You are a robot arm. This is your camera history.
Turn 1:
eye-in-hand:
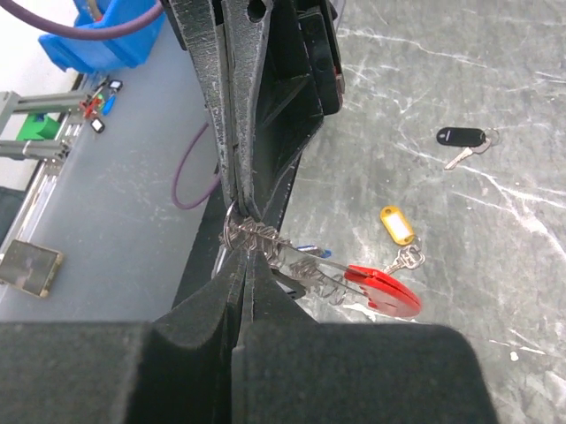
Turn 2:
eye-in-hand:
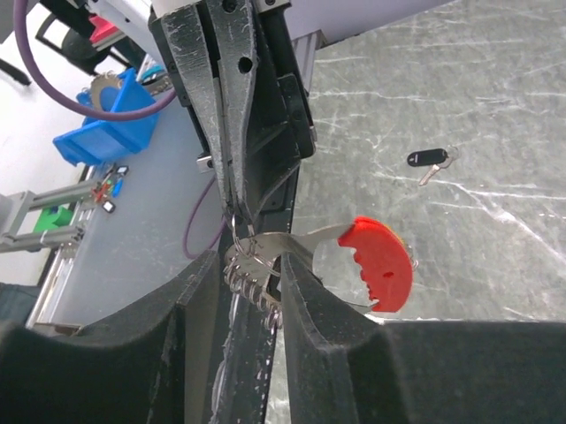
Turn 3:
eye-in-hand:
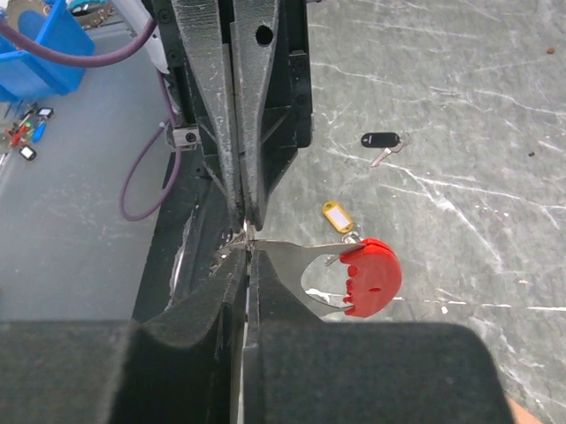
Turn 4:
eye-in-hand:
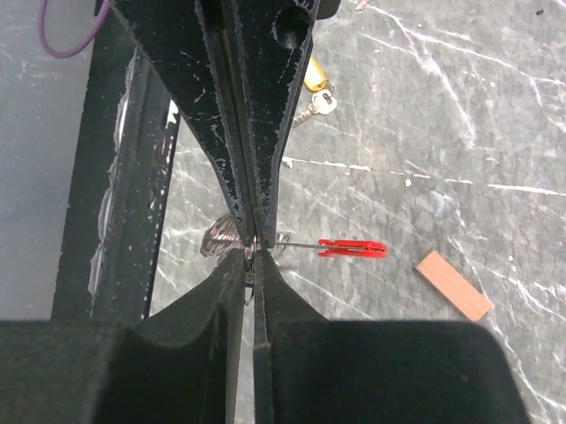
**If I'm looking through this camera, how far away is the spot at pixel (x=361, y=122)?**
About 40.6 cm.

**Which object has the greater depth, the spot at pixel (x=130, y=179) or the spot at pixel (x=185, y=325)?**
The spot at pixel (x=130, y=179).

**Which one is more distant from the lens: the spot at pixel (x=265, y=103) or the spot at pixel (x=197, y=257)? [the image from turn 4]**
The spot at pixel (x=197, y=257).

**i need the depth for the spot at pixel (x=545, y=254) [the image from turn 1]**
About 35.9 cm.

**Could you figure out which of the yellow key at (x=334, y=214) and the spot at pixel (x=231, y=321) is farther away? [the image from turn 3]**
The yellow key at (x=334, y=214).

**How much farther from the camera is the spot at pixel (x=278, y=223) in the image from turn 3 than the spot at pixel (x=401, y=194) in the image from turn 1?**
6.6 cm.

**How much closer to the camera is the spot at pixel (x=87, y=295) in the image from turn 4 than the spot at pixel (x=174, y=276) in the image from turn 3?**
7.3 cm.

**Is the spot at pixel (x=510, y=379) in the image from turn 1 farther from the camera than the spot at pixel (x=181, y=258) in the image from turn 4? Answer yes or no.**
No.

